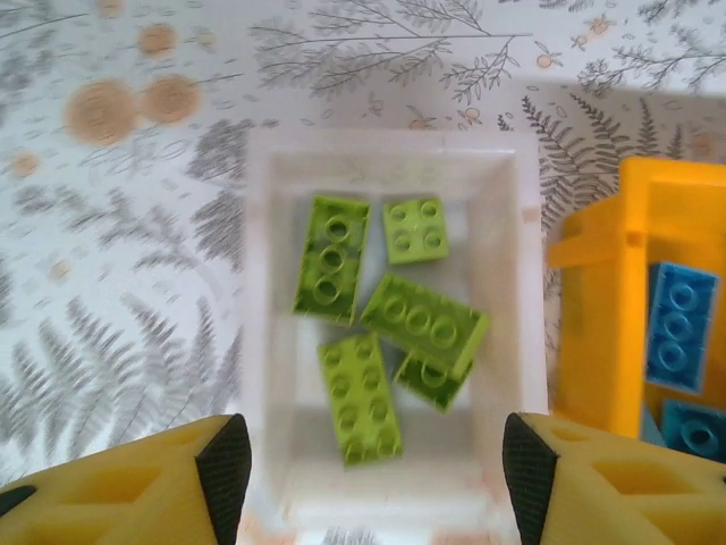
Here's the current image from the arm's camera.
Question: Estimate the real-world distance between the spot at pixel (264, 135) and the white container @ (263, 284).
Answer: The spot at pixel (264, 135) and the white container @ (263, 284) sit about 6.0cm from each other.

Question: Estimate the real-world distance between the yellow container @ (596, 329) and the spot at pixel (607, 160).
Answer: The yellow container @ (596, 329) and the spot at pixel (607, 160) sit about 11.4cm from each other.

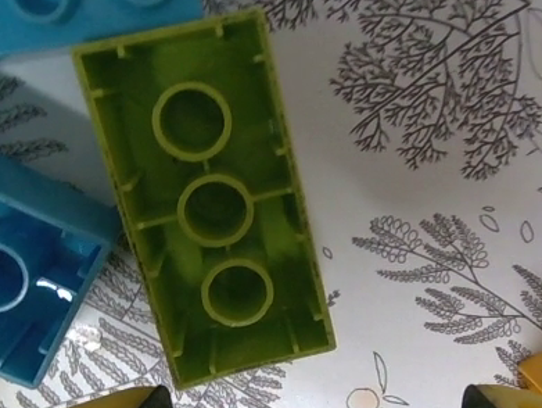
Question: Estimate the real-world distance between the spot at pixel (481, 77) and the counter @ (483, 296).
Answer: The spot at pixel (481, 77) and the counter @ (483, 296) sit about 5.3cm from each other.

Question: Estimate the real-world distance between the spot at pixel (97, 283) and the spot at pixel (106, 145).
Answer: The spot at pixel (97, 283) and the spot at pixel (106, 145) sit about 4.3cm from each other.

